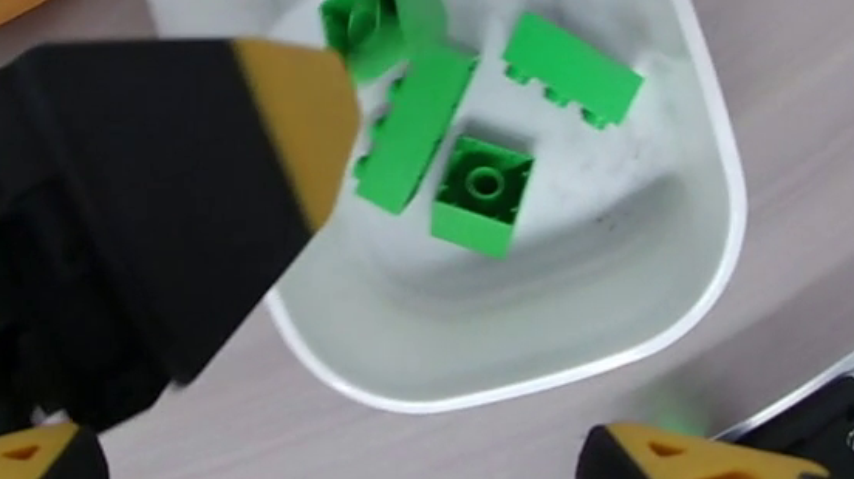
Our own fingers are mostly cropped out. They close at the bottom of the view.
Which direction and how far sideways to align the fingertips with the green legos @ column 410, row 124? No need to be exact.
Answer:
Right 2 cm.
